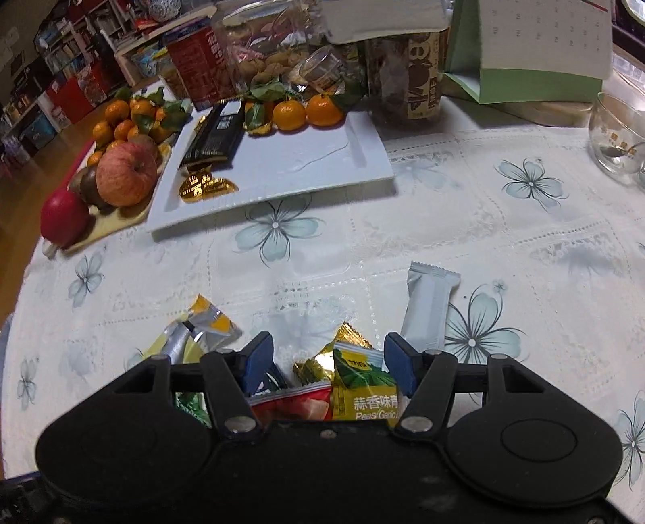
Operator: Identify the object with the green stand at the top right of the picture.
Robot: It is a desk calendar.
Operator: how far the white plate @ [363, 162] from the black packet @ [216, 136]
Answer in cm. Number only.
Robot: 18.5
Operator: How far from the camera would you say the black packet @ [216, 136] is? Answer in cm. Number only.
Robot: 31.9
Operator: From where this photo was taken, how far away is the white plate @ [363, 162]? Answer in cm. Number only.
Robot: 26.7
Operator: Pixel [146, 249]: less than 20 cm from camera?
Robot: no
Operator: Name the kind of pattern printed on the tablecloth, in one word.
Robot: Floral
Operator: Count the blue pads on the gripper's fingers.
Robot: Two blue pads
